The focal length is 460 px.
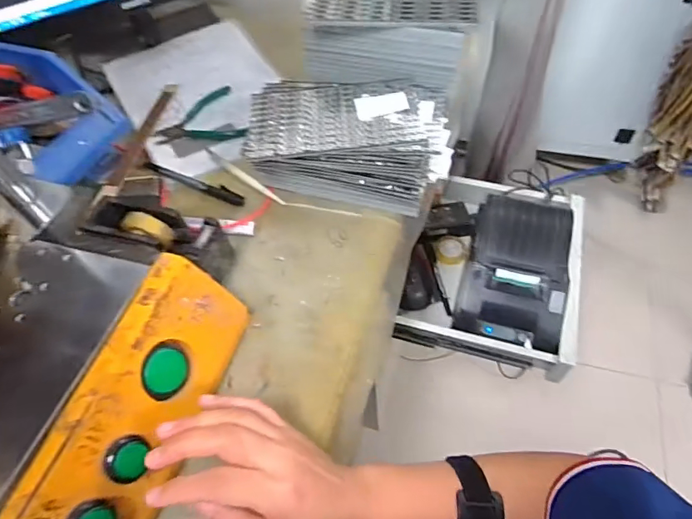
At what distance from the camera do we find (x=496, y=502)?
0.345 meters

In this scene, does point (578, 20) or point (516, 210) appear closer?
point (516, 210)

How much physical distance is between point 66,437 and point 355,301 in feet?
0.829

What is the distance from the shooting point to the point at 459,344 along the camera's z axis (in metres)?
0.625

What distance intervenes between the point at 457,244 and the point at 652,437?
686 millimetres

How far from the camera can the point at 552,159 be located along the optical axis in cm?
149.0

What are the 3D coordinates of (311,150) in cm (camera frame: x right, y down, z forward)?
(-3.6, -11.5, 49.2)

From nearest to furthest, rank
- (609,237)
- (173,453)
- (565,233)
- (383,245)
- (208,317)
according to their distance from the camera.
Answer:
(173,453) < (208,317) < (383,245) < (565,233) < (609,237)

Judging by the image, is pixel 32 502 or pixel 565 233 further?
pixel 565 233

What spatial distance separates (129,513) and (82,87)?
1.526ft

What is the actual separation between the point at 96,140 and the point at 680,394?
133.6 centimetres

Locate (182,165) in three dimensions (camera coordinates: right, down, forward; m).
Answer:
(-0.202, -0.117, 0.582)

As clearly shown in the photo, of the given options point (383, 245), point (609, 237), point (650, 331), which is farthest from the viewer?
point (609, 237)

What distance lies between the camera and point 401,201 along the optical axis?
508 mm

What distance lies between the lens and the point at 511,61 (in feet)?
3.278

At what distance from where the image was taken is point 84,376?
34.1cm

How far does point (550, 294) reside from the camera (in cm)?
58.0

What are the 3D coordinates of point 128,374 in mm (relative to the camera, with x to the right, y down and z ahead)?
(-162, 86, 352)

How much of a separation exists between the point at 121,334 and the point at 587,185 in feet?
4.724

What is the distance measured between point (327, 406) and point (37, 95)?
52.5cm

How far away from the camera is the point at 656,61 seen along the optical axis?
1154 millimetres

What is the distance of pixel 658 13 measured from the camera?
43.32 inches
